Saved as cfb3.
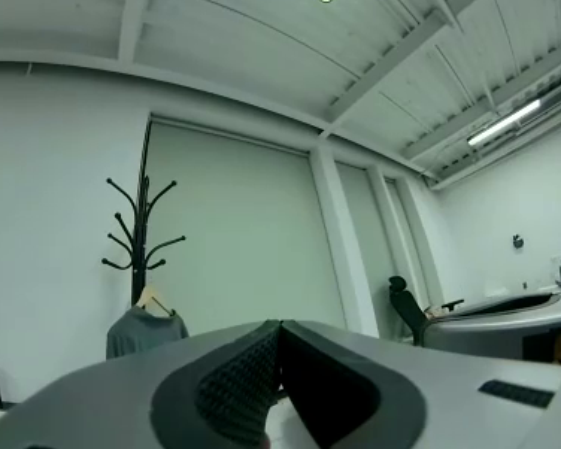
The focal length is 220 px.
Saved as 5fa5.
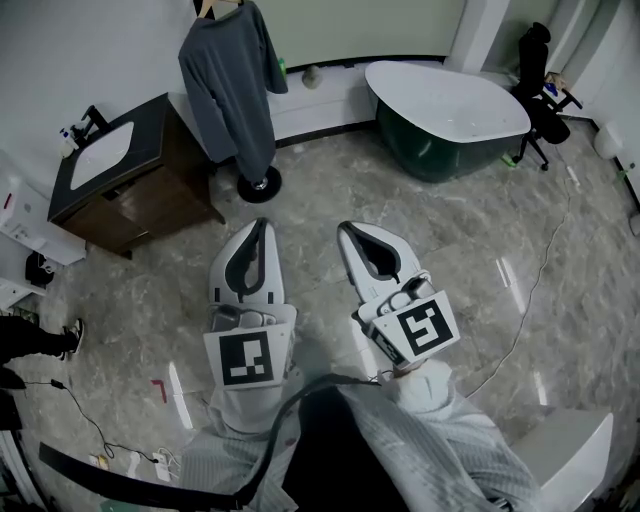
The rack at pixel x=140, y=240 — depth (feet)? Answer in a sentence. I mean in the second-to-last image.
I'd estimate 3ft.
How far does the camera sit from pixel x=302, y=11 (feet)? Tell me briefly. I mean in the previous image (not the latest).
Roughly 4ft from the viewpoint.
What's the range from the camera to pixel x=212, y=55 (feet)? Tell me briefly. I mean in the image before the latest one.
5ft, roughly.
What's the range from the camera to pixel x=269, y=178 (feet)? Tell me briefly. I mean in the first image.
Somewhere near 6ft.
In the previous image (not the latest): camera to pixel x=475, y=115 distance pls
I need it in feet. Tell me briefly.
Around 7ft.
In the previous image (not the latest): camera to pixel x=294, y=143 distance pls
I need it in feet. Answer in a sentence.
The camera is 7ft from pixel x=294, y=143.
